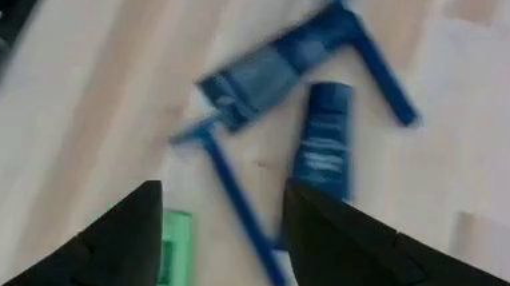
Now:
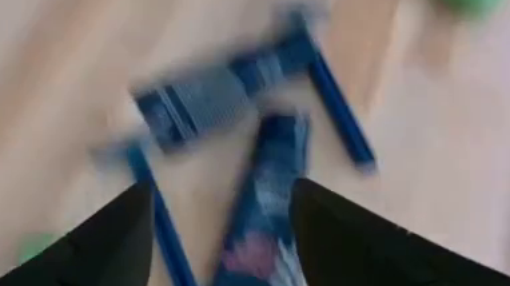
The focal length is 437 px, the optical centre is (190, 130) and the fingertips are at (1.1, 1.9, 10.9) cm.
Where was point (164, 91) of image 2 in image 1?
[223, 77]
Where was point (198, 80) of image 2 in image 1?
[252, 66]
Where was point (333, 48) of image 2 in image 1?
[374, 15]
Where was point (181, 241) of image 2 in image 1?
[250, 202]
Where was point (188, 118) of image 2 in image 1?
[246, 99]
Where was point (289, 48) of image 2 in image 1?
[328, 27]
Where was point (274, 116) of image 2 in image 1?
[318, 92]
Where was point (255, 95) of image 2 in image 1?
[302, 72]
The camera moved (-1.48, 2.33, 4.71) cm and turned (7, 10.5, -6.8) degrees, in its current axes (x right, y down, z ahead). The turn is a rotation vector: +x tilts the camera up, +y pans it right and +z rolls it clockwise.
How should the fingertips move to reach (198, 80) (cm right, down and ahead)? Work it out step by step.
Match in image 1: (252, 66)
Lens distortion: small
Corrected for the turn = (252, 66) rotated by (-7, -10.5, 6.8) degrees = (175, 123)
Shift in y = 123 - 80 = 43 px
Pixels from centre = 123 - 130 = -7 px
Depth = (focal length × move down - pixels from centre × move ahead) / shift = (437 × 2.33 - (-7) × 4.71) / 43 = (1018.21 - (-32.97)) / 43 = 1051.18 / 43 = 24.4 cm
Right of the camera = (x - centre x) × depth / focal length = (198 - 190) × 24.4 / 437 = 0.4 cm
Down from the camera = (y - centre y) × depth / focal length = (80 - 130) × 24.4 / 437 = -2.8 cm
From the fingertips = (right, down, depth) - fingertips = (0.4, -2.8, 24.4) - (1.1, 1.9, 10.9) = (-0.7, -4.7, 13.5) cm
Would closing now pinch that exact spot? no
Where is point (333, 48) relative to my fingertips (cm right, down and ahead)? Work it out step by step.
Match in image 1: (374, 15)
Lens distortion: small
Corrected for the turn = (374, 15) rotated by (-7, -10.5, 6.8) degrees = (291, 92)
Shift in y = 92 - 48 = 44 px
Pixels from centre = 92 - 130 = -38 px
Depth = (focal length × move down - pixels from centre × move ahead) / shift = (437 × 2.33 - (-38) × 4.71) / 44 = (1018.21 - (-178.98)) / 44 = 1197.19 / 44 = 27.2 cm
Right of the camera = (x - centre x) × depth / focal length = (333 - 190) × 27.2 / 437 = 8.9 cm
Down from the camera = (y - centre y) × depth / focal length = (48 - 130) × 27.2 / 437 = -5.1 cm
From the fingertips = (right, down, depth) - fingertips = (8.9, -5.1, 27.2) - (1.1, 1.9, 10.9) = (7.8, -7.0, 16.3) cm
Would closing now pinch that exact spot? no
